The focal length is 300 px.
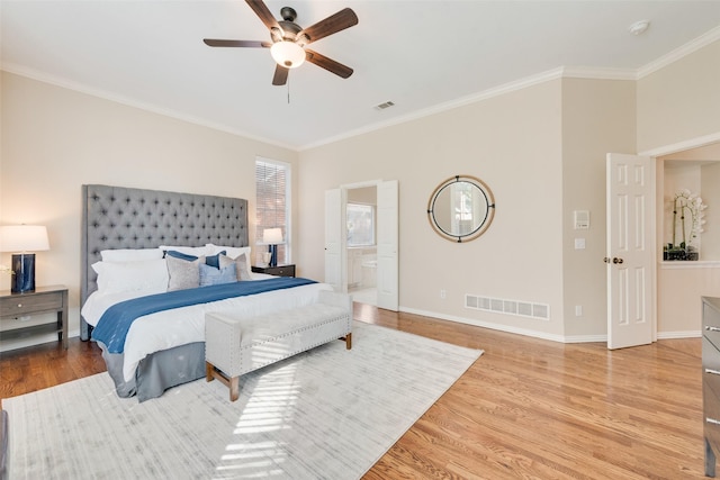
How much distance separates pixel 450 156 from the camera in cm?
417

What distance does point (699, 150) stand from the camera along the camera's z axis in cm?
356

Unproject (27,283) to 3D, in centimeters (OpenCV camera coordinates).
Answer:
(-338, 45, 303)

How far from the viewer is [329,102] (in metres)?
4.06

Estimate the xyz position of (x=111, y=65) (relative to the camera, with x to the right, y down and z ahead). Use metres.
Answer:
(-2.59, -1.82, 3.11)

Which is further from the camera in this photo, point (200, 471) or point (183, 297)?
point (183, 297)

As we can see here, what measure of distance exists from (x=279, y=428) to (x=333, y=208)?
396 centimetres

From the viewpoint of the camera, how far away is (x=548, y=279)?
3.44m

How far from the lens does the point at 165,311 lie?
2373 mm

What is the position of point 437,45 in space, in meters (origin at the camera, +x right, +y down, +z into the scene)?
(0.73, -1.85, 2.84)

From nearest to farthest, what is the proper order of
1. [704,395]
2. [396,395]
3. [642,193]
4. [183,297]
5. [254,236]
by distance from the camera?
[704,395] < [396,395] < [183,297] < [642,193] < [254,236]

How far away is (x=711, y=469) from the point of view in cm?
150

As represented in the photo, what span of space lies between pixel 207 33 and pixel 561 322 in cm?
461

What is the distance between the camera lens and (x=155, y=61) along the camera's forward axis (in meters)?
3.04

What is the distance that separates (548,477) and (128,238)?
463 cm

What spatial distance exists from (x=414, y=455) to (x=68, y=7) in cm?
406

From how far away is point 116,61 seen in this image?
303 centimetres

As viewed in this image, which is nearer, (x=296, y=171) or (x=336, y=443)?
(x=336, y=443)

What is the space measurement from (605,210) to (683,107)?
46.1 inches

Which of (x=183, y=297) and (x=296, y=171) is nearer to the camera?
(x=183, y=297)

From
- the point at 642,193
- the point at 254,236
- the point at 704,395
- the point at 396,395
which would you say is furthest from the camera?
the point at 254,236

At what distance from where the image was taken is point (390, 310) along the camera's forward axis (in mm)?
4719

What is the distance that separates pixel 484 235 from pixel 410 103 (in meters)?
2.07
